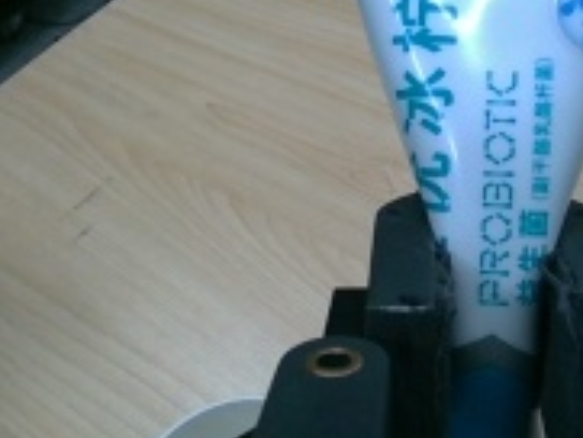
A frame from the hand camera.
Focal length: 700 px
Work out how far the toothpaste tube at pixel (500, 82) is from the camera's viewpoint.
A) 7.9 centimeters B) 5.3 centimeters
A
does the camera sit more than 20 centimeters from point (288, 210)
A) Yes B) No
A
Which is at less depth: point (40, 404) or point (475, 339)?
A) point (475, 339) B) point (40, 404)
A
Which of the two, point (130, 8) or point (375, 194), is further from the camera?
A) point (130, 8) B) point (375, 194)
A
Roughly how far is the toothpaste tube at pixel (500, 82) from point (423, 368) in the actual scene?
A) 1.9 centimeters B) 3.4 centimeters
B
